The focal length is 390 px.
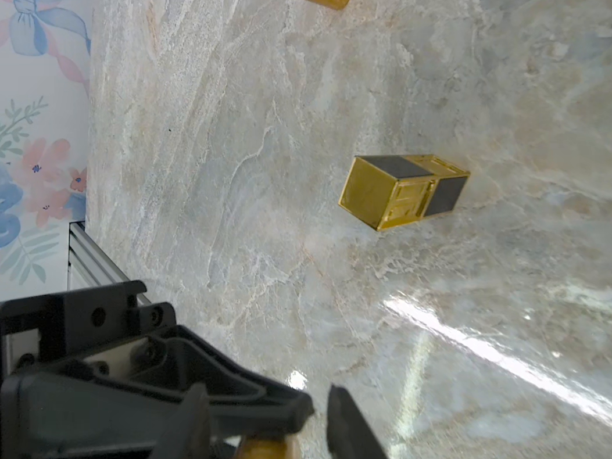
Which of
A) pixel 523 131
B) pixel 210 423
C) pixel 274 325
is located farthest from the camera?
pixel 274 325

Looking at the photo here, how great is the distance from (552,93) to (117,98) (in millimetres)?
490

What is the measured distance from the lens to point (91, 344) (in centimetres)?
14.9

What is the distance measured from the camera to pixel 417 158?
0.20m

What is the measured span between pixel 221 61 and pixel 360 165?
23.0 centimetres

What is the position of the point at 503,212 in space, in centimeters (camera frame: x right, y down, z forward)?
(9.7, -0.9, 20.3)

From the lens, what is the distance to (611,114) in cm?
17.0

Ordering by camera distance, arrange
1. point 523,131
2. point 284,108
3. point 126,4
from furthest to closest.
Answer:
point 126,4 → point 284,108 → point 523,131

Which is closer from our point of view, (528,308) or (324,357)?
(528,308)

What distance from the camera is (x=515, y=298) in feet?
0.67

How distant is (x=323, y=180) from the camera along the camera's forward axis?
0.28 metres

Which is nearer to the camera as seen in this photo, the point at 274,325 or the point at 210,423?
the point at 210,423

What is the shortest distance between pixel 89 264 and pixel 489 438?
58.4 cm

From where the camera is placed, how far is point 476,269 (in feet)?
0.71

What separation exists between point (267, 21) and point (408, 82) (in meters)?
0.14

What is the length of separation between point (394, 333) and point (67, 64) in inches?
24.49

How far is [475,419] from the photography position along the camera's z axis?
22.9 cm

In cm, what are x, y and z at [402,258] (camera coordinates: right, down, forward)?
(5.6, 1.5, 24.4)

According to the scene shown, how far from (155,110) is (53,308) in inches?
13.13

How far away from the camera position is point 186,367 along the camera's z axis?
150mm

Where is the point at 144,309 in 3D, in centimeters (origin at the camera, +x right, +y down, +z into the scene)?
(-6.8, 3.0, 16.1)

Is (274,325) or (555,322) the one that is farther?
(274,325)

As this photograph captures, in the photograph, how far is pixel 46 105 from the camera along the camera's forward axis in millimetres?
571
